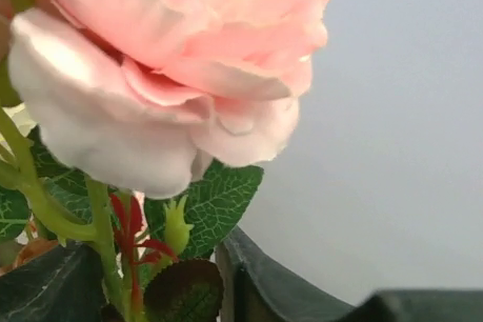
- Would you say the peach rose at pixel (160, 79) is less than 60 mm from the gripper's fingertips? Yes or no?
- no
